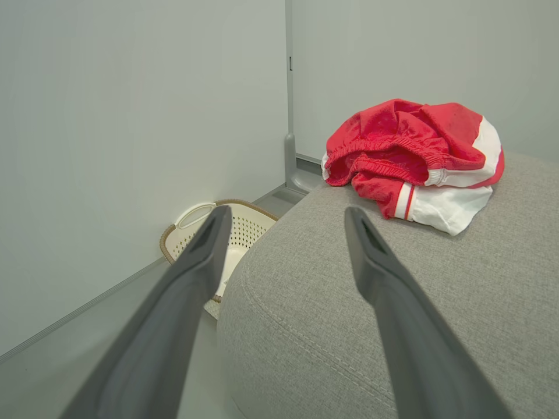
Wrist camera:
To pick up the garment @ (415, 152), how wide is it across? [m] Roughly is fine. 0.21 meters
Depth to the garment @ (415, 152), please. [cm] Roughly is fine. 31 centimeters
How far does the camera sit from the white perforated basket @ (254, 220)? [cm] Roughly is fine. 72 centimeters
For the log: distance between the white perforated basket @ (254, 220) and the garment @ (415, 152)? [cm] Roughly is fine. 48 centimeters
